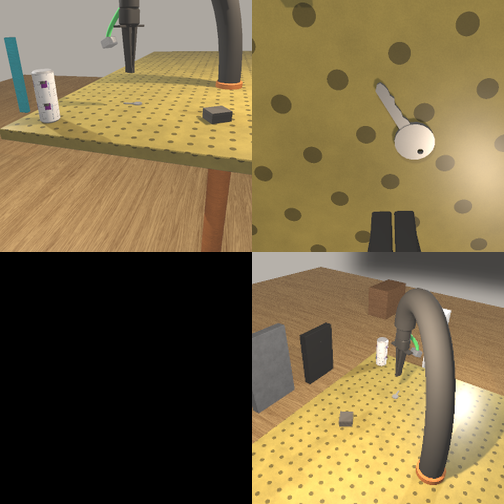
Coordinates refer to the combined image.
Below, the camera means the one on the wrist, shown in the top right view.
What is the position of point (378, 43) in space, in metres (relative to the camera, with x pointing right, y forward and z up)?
(0.000, 0.163, 0.048)

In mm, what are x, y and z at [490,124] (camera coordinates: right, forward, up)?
(72, 181, 1)

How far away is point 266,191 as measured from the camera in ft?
0.701

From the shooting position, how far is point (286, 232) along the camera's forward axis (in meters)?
0.231

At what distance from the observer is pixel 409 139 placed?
7.26 inches

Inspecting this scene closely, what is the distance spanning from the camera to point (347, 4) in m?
0.154

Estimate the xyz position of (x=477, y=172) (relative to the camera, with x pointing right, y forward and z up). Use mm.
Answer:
(69, 197, -32)

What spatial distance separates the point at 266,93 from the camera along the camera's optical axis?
180 millimetres

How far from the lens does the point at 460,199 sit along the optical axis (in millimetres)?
208

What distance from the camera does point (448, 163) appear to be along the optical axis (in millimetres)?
195

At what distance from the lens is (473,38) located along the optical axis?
158 millimetres

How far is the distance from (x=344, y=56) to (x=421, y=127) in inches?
2.52

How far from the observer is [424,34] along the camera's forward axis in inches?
6.26
